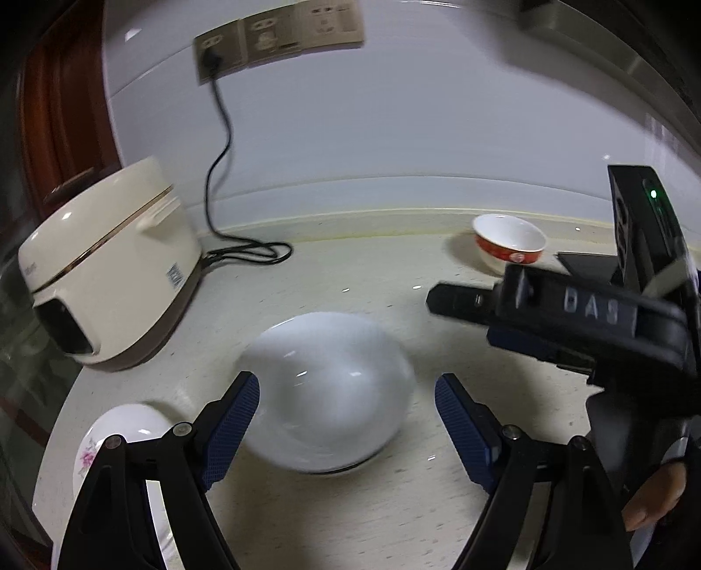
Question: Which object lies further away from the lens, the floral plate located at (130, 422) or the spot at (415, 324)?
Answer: The spot at (415, 324) is further away.

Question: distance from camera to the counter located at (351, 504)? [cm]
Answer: The counter located at (351, 504) sits about 16.0 cm away.

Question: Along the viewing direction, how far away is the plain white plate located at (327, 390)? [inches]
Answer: It's roughly 8.7 in from the lens.

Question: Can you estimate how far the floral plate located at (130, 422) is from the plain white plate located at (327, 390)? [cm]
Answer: That's roughly 19.8 cm.

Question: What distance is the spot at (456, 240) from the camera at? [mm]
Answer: I'd say 405 mm.

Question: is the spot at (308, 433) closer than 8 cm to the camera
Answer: no

